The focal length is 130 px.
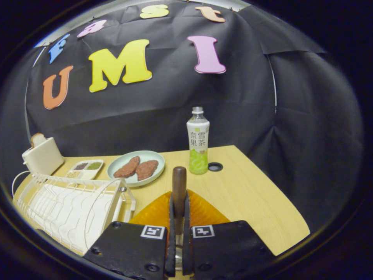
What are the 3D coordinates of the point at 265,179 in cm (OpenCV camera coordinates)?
(23.2, 12.8, 29.3)

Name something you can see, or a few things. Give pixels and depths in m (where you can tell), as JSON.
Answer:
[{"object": "small condiment tray", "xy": [85, 169], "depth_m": 0.360}, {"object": "tea bottle", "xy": [198, 142], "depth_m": 0.312}, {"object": "pale green plate", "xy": [121, 163], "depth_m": 0.421}, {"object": "spoon", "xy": [179, 185], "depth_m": 0.118}, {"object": "white toaster", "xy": [43, 155]}, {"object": "white wire dish rack", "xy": [70, 206]}]

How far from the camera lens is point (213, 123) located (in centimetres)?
61.3

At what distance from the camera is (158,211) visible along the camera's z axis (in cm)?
9.4

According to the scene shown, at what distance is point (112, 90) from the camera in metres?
0.48

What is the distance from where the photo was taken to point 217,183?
30.9 cm

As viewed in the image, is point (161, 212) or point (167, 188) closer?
point (161, 212)

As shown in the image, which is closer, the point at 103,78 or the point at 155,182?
the point at 155,182

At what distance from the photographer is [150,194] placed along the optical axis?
0.939ft

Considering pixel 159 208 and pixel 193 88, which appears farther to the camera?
pixel 193 88

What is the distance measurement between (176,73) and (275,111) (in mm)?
631

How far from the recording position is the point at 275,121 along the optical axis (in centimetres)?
63.3

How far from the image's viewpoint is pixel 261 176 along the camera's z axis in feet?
1.02

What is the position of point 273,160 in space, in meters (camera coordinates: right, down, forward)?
(0.579, 0.145, 0.667)

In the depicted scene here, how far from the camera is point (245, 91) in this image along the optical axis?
22.38 inches

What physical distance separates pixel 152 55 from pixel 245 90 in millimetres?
516

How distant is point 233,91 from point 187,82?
9.48 inches

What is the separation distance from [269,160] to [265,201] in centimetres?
62.0
